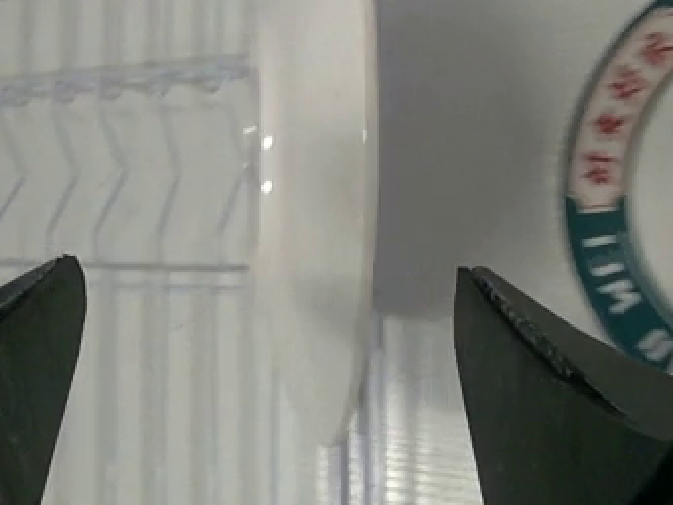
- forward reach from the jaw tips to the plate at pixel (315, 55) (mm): 73
